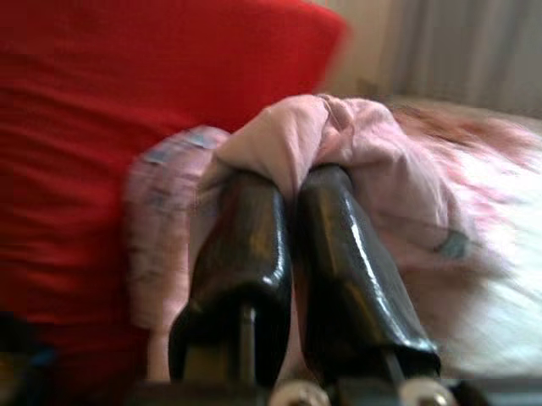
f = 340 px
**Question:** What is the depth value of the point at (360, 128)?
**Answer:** 9.7 cm

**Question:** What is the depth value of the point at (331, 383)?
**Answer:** 6.9 cm

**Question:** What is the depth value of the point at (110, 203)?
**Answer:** 71.4 cm

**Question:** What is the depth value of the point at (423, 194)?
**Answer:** 10.5 cm

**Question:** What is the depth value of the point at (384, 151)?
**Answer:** 9.6 cm

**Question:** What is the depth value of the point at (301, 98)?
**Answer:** 9.0 cm

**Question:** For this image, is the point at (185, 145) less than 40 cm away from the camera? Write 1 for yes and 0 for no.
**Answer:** 0

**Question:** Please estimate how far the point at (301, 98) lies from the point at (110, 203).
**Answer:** 71.1 cm

